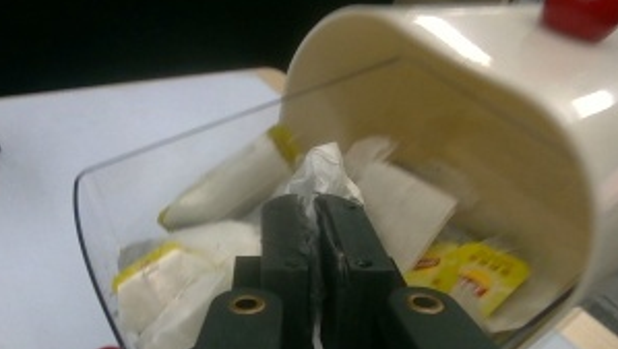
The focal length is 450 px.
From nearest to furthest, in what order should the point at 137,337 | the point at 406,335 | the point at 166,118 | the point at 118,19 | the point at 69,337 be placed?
the point at 406,335 → the point at 137,337 → the point at 69,337 → the point at 166,118 → the point at 118,19

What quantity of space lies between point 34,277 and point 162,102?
254 millimetres

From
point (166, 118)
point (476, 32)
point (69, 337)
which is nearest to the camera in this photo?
point (476, 32)

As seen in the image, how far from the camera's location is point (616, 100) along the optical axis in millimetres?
131

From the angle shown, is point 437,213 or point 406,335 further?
point 437,213

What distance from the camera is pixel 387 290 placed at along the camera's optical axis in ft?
0.261

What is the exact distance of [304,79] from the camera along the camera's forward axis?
18.7cm

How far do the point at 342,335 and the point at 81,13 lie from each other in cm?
90.2

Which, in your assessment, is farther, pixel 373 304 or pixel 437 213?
pixel 437 213

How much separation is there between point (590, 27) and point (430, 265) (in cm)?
9.8

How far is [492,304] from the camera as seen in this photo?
0.158 m

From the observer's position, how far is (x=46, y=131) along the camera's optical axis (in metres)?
0.391

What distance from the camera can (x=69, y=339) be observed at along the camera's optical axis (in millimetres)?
245

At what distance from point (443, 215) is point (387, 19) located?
2.95 inches

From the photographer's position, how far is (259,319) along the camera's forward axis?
68 mm

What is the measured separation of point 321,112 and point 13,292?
0.222 metres

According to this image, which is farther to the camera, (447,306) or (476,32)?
(476,32)

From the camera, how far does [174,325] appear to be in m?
0.121

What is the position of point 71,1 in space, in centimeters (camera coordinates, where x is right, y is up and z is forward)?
(-42.5, 31.1, 78.1)

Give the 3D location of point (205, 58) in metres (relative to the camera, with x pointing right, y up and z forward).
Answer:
(-0.243, 0.270, 1.046)

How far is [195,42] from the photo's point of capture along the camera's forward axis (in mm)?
1005

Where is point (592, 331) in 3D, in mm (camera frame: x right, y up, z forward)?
(235, -132, 389)

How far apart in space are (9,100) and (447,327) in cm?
47.6
